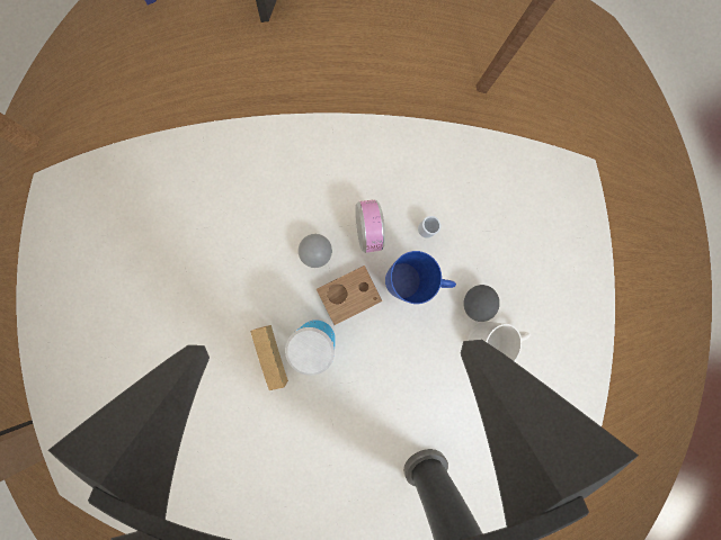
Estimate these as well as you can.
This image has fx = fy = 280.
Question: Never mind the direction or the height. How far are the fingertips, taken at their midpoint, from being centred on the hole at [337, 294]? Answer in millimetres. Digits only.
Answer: 24

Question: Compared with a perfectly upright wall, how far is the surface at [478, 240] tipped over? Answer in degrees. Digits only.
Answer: 90

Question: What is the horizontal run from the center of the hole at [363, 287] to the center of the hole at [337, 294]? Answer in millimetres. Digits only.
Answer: 45

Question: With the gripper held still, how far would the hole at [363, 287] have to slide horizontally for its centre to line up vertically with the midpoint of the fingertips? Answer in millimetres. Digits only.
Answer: 58

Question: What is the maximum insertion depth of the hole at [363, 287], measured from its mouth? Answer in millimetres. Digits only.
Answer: 13

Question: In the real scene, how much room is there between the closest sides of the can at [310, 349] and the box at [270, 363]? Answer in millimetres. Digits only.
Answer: 38

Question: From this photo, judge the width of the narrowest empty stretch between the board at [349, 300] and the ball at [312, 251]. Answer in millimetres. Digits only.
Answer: 29

